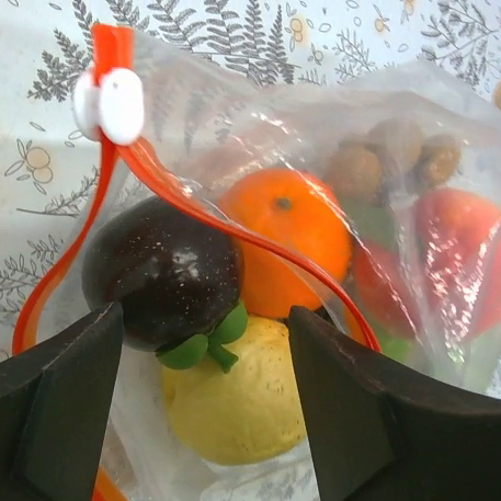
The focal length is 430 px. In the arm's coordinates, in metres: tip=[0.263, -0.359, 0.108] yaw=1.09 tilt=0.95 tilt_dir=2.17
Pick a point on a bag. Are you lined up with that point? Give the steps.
Bag: at (334, 231)
Spot straight below the gripper: (191, 311)
Error right in the image ≈ 0.074 m
Error up in the image ≈ 0.029 m
Image right, in the arm's axes = (cos(yaw), sin(yaw)) = (cos(1.09), sin(1.09)) = (0.462, 0.887)
Image up, in the arm's axes = (-sin(yaw), cos(yaw)) = (-0.887, 0.462)
Move = error right × image right + error up × image up = 0.074 × (0.462, 0.887) + 0.029 × (-0.887, 0.462) = (0.008, 0.079) m
New position = tip + move = (0.263, -0.359) + (0.008, 0.079) = (0.271, -0.280) m
Distance to move = √(0.008² + 0.079²) = 0.079 m
Lined up (within 0.02 m)? 0.079 ≥ 0.02, so no
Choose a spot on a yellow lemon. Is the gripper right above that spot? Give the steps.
Yellow lemon: at (240, 416)
Spot straight below the gripper: (191, 311)
Error right in the image ≈ 0.032 m
Error up in the image ≈ -0.050 m
Image right, in the arm's axes = (cos(yaw), sin(yaw)) = (cos(1.09), sin(1.09)) = (0.462, 0.887)
Image up, in the arm's axes = (-sin(yaw), cos(yaw)) = (-0.887, 0.462)
Move = error right × image right + error up × image up = 0.032 × (0.462, 0.887) + (-0.050) × (-0.887, 0.462) = (0.059, 0.005) m
New position = tip + move = (0.263, -0.359) + (0.059, 0.005) = (0.322, -0.354) m
Distance to move = √(0.059² + 0.005²) = 0.059 m
Lined up (within 0.02 m)? 0.059 ≥ 0.02, so no
